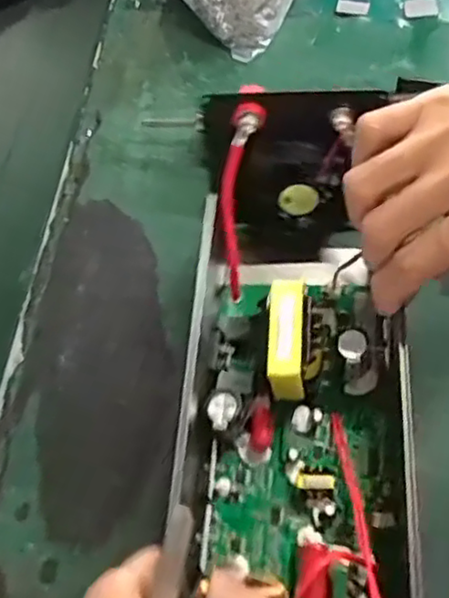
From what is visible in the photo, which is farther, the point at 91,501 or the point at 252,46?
the point at 252,46

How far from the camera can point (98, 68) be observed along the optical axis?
448 mm

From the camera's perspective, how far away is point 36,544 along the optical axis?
0.34 meters

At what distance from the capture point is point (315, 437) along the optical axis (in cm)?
32.6

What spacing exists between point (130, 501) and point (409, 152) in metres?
0.21

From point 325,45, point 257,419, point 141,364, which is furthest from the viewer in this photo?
point 325,45

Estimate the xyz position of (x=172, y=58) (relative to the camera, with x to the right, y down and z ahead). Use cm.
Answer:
(-3.9, -17.1, 43.8)

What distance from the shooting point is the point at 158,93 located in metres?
0.43

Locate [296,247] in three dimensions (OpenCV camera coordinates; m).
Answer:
(0.041, -0.031, 0.368)

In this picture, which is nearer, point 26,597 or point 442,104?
point 442,104

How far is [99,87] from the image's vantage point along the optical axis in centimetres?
44.0

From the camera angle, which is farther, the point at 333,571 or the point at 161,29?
the point at 161,29

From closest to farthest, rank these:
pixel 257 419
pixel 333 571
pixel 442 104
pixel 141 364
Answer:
pixel 442 104
pixel 333 571
pixel 257 419
pixel 141 364

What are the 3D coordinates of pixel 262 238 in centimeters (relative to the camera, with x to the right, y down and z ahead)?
(2.2, -3.6, 37.0)

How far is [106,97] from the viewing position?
1.434 feet

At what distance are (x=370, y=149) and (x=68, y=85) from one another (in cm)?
31.5

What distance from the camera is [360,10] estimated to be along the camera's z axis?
1.427 ft

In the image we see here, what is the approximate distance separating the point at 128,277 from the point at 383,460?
0.17 m

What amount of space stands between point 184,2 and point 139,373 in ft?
0.87

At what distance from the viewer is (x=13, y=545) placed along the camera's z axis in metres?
0.34

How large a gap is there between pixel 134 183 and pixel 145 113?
0.172 feet

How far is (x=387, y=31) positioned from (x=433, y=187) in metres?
0.24

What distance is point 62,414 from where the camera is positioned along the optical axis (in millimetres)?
360
